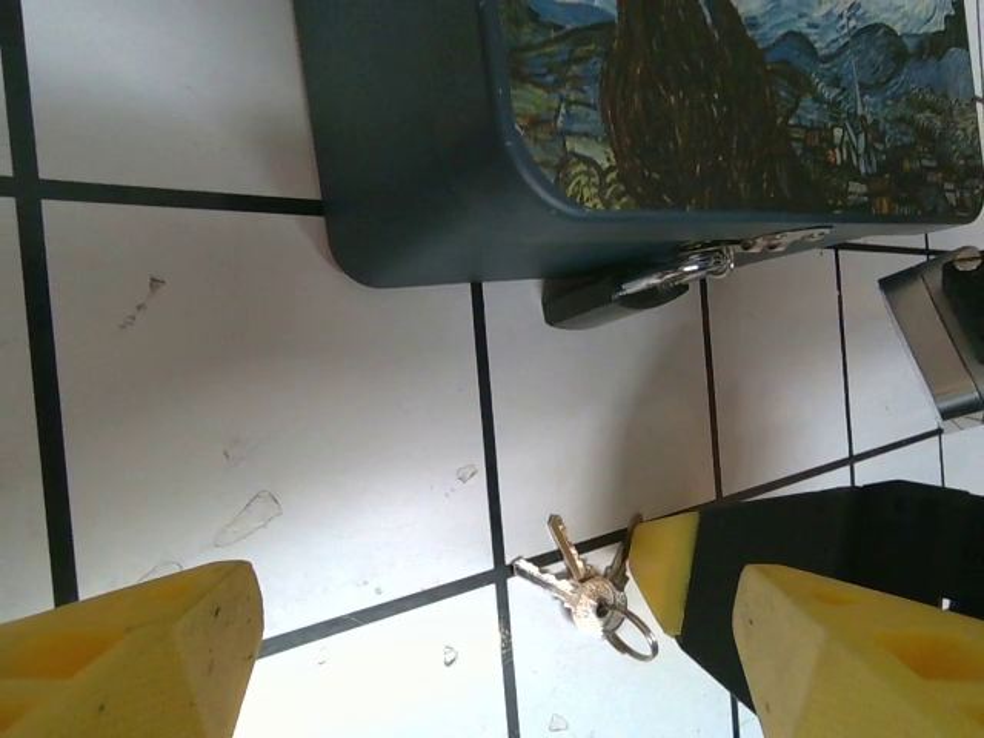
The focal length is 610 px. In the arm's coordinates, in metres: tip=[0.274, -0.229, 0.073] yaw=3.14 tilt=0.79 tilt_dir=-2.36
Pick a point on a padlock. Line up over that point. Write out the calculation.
Padlock: at (603, 299)
Spot straight below the gripper: (343, 529)
Error right in the picture ≈ 0.060 m
Error up in the picture ≈ 0.058 m
Picture right, in the arm's axes = (cos(yaw), sin(yaw)) = (cos(3.14), sin(3.14)) = (-1.000, 0.002)
Picture up, in the arm's axes = (-sin(yaw), cos(yaw)) = (-0.002, -1.000)
Move = error right × picture right + error up × picture up = 0.060 × (-1.000, 0.002) + 0.058 × (-0.002, -1.000) = (-0.060, -0.058) m
Target = tip + move = (0.274, -0.229) + (-0.060, -0.058) = (0.214, -0.287) m
Distance to move = √((-0.060)² + (-0.058)²) = 0.083 m
Lined up to begin with (within 0.02 m)? 0.083 ≥ 0.02, so no
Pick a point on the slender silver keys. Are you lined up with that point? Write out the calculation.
Slender silver keys: at (589, 589)
Spot straight below the gripper: (343, 529)
Error right in the picture ≈ 0.080 m
Error up in the picture ≈ -0.026 m
Picture right, in the arm's axes = (cos(yaw), sin(yaw)) = (cos(3.14), sin(3.14)) = (-1.000, 0.002)
Picture up, in the arm's axes = (-sin(yaw), cos(yaw)) = (-0.002, -1.000)
Move = error right × picture right + error up × picture up = 0.080 × (-1.000, 0.002) + (-0.026) × (-0.002, -1.000) = (-0.080, 0.026) m
Target = tip + move = (0.274, -0.229) + (-0.080, 0.026) = (0.194, -0.203) m
Distance to move = √((-0.080)² + 0.026²) = 0.084 m
Lined up (within 0.02 m)? 0.084 ≥ 0.02, so no
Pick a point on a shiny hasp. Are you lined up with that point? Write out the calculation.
Shiny hasp: at (700, 262)
Spot straight below the gripper: (343, 529)
Error right in the picture ≈ 0.070 m
Error up in the picture ≈ 0.065 m
Picture right, in the arm's axes = (cos(yaw), sin(yaw)) = (cos(3.14), sin(3.14)) = (-1.000, 0.002)
Picture up, in the arm's axes = (-sin(yaw), cos(yaw)) = (-0.002, -1.000)
Move = error right × picture right + error up × picture up = 0.070 × (-1.000, 0.002) + 0.065 × (-0.002, -1.000) = (-0.070, -0.065) m
Target = tip + move = (0.274, -0.229) + (-0.070, -0.065) = (0.204, -0.294) m
Distance to move = √((-0.070)² + (-0.065)²) = 0.096 m
Lined up (within 0.02 m)? 0.096 ≥ 0.02, so no
